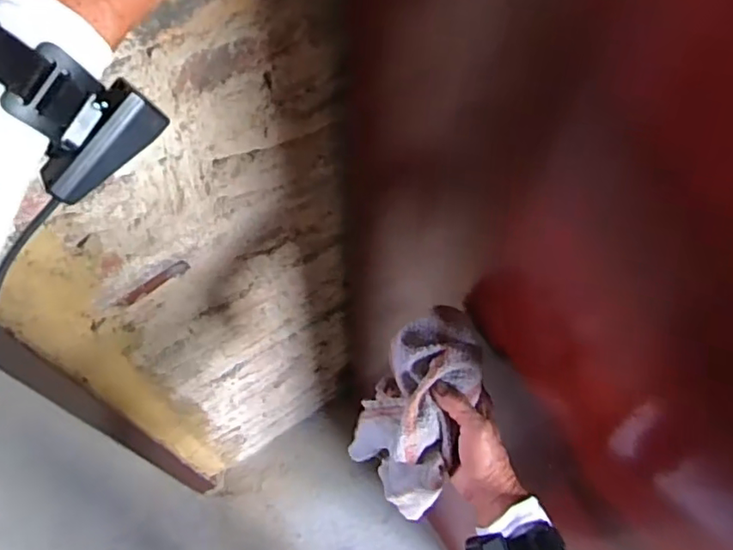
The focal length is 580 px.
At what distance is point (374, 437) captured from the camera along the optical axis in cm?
60.3

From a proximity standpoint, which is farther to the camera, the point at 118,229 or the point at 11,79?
the point at 118,229

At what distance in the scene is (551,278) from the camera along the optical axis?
33.69 inches

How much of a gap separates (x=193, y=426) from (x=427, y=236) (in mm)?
576

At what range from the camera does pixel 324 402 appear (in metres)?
1.421

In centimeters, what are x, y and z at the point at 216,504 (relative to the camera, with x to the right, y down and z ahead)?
(-37.2, 57.0, 144.1)

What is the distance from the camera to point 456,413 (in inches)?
20.87

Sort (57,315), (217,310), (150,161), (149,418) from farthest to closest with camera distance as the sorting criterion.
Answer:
1. (149,418)
2. (217,310)
3. (57,315)
4. (150,161)

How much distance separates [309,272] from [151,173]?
368 mm

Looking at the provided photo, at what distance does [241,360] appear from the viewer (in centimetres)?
98.5

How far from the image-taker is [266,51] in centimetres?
51.7

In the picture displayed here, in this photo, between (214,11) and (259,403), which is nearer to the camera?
(214,11)

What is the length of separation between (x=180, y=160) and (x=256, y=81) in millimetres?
106

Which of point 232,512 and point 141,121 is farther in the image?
point 232,512

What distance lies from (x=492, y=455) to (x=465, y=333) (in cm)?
11.5

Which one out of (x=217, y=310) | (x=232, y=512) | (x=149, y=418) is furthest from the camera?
(x=232, y=512)

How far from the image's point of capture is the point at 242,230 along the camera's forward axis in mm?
698

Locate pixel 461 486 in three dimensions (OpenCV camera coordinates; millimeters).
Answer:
(90, 203, 553)

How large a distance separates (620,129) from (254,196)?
449 millimetres

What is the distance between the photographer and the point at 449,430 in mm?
541

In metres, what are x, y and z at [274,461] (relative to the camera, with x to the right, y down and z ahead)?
(-0.231, 0.469, 1.453)

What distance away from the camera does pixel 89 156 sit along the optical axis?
298 mm

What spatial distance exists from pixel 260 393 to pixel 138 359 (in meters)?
0.399
